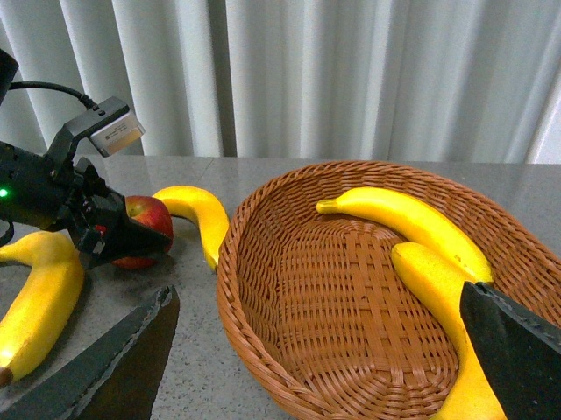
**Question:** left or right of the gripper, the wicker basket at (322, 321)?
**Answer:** right

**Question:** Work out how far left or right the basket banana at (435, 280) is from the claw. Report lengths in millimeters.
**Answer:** 113 millimeters to the right

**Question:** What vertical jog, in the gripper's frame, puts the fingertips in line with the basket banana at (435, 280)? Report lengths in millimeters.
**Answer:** 113 millimeters down

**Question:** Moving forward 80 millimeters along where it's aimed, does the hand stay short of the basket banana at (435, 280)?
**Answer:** yes

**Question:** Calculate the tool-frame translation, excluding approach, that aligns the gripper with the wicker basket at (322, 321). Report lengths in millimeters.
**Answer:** 24 millimeters to the right; 145 millimeters down

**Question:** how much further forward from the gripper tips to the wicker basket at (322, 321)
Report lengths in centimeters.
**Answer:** around 12.3 centimeters

